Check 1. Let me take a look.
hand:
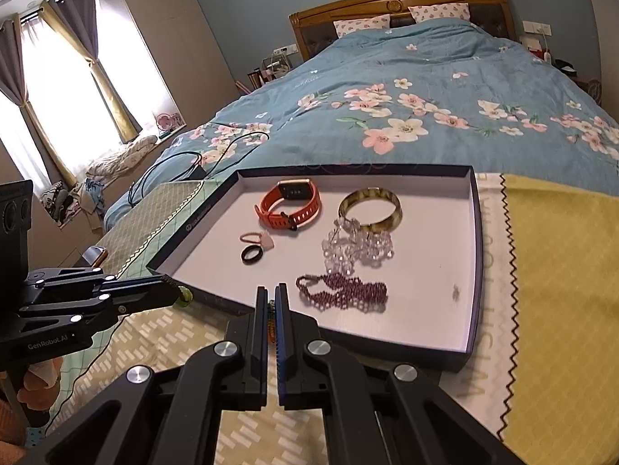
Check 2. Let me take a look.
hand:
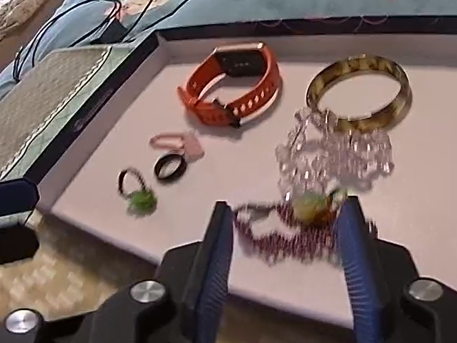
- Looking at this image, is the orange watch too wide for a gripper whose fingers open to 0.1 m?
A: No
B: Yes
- A
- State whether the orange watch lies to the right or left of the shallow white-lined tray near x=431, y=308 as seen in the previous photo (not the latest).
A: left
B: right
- A
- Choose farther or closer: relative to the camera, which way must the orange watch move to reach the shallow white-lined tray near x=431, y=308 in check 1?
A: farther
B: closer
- B
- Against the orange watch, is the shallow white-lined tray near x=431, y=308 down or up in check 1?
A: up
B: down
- B
